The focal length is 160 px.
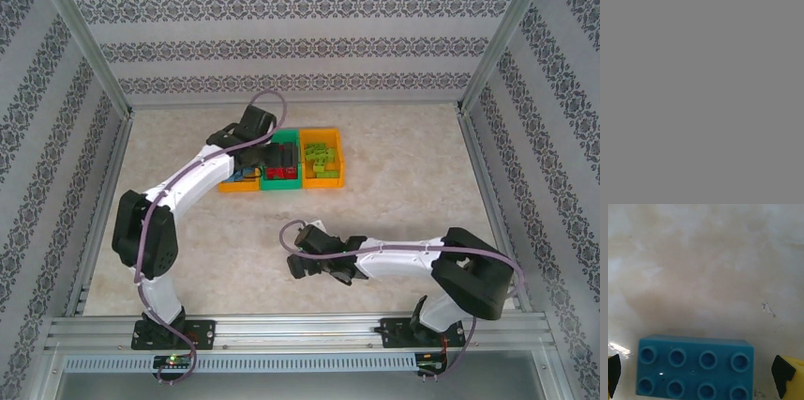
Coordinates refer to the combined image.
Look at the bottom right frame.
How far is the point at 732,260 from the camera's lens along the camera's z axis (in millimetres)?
108

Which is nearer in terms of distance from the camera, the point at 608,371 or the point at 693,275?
the point at 608,371

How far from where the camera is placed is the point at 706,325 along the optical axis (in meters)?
0.105

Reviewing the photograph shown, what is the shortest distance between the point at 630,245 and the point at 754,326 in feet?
0.334

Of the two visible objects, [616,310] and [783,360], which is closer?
[783,360]

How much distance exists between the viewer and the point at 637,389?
82 millimetres

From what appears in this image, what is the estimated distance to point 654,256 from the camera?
11.0 cm

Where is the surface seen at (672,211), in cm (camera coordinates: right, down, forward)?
(-2.4, -6.4, 11.2)

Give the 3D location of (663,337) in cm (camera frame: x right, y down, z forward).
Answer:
(-2.6, 2.2, 9.7)

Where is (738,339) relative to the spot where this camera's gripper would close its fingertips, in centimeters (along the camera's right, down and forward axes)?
(2.7, -1.2, 1.2)

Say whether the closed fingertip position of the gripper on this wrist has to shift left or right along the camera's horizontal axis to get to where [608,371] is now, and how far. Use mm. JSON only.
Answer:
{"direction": "left", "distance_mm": 45}

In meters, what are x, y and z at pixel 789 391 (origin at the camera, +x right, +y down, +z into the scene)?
(0.041, 0.043, 0.080)

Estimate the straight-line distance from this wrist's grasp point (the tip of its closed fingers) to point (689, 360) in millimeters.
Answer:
11

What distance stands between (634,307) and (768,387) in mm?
102

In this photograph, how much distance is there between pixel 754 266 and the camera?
0.107 metres

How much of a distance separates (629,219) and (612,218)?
1.3 centimetres

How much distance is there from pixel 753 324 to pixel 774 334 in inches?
0.56

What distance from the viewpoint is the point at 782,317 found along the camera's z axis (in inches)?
4.11

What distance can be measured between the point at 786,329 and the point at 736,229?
72 mm

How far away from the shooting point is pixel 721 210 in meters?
0.111

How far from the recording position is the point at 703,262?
10.9 centimetres

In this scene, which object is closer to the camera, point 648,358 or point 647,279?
point 648,358

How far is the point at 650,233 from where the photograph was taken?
11.1 cm

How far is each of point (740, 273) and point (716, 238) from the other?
28 mm
